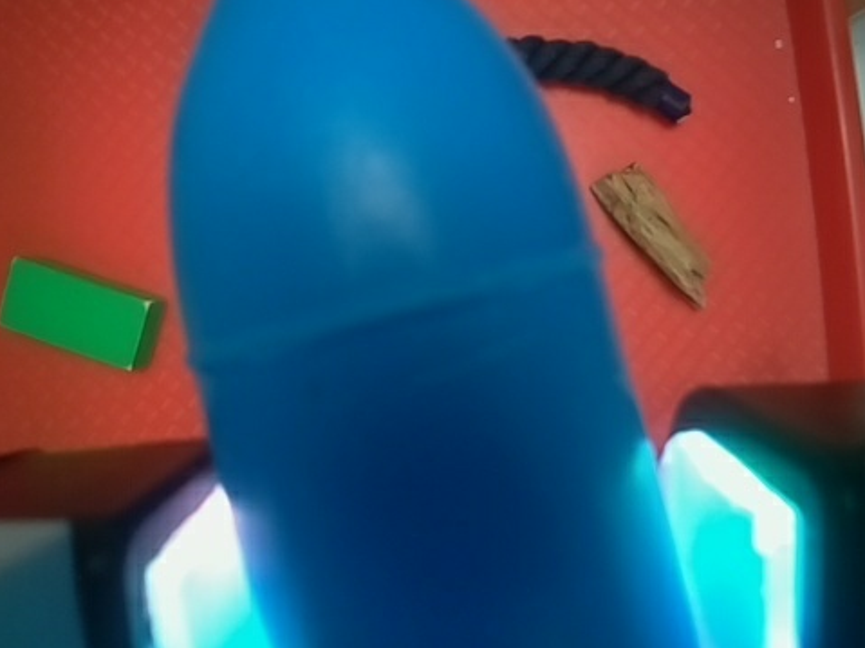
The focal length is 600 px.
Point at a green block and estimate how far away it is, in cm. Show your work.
Location: (74, 313)
Edge pixels: (5, 290), (155, 338)
Span in the image = sqrt((155 - 5)^2 + (338 - 290)^2) = 157 px
Real span: about 6.5 cm
Depth = focal length * real span / span in the image = 600 * 6.5 / 157 = 24.8 cm
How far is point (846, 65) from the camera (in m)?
0.245
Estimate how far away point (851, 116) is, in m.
0.245
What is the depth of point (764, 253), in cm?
25.6
